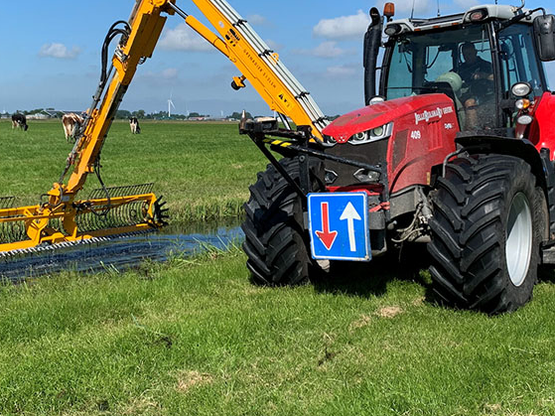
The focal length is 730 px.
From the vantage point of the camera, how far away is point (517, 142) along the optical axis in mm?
6722

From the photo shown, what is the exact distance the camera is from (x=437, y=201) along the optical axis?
6185 mm

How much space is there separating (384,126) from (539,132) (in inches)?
101

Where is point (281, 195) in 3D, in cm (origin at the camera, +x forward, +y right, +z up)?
(693, 3, 12)

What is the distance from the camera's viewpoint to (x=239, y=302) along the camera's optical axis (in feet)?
21.8

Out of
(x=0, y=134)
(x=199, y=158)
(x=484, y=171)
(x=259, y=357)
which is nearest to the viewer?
(x=259, y=357)

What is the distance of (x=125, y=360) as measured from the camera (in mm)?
5115

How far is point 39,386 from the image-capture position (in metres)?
4.68

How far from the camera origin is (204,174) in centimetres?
2081

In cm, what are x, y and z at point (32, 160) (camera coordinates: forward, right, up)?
(2505, -854, 166)

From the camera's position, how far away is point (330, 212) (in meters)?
6.06

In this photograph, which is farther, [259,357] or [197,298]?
[197,298]

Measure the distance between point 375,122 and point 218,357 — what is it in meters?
2.44

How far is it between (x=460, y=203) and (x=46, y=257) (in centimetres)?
693

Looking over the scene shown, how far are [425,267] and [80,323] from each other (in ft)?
12.5

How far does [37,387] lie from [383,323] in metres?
2.72

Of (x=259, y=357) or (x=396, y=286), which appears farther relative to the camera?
(x=396, y=286)

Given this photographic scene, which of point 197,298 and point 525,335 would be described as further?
point 197,298

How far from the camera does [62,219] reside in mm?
10587

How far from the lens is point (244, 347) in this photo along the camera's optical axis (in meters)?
5.34

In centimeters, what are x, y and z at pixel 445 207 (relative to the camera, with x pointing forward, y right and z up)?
(608, 137, 1)

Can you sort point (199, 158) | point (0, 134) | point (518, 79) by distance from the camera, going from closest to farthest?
point (518, 79) → point (199, 158) → point (0, 134)

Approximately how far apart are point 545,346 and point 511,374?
705mm
